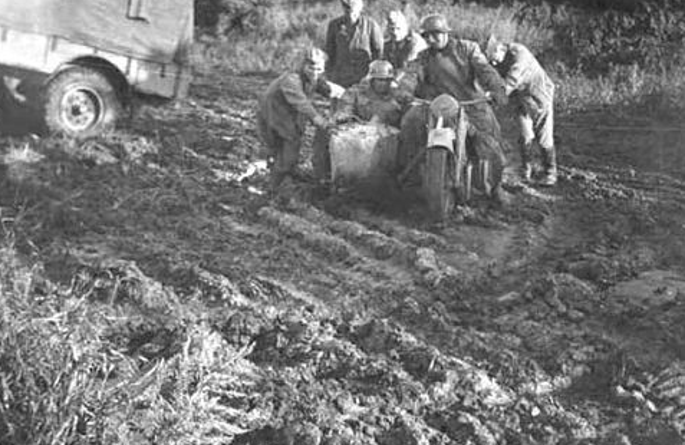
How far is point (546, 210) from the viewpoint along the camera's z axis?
7.57 m

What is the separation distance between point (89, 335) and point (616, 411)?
252cm

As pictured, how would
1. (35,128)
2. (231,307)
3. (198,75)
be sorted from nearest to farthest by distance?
(231,307)
(35,128)
(198,75)

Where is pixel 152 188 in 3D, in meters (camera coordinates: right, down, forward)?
(-1.71, -0.31, 7.77)

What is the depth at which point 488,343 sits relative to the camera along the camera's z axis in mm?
4806

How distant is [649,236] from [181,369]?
4.52m

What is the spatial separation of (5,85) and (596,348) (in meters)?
6.71

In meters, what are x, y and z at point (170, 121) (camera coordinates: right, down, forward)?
(-2.17, -1.28, 10.85)

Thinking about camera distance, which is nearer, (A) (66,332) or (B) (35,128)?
(A) (66,332)

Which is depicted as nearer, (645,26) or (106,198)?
(106,198)

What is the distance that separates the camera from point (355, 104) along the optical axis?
7495 millimetres

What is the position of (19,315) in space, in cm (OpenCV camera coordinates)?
(-143, 41, 378)

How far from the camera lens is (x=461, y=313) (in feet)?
17.3

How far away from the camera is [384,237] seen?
6433mm

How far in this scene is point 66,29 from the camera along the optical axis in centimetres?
896

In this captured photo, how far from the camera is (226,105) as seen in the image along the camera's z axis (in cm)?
1203

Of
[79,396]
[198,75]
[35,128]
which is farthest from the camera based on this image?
[198,75]

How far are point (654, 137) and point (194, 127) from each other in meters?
5.44

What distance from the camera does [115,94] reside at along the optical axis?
9.54 metres

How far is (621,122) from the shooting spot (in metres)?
10.4

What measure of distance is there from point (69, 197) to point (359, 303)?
10.2 feet

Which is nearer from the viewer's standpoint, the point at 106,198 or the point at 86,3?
the point at 106,198

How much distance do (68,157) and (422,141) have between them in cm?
365
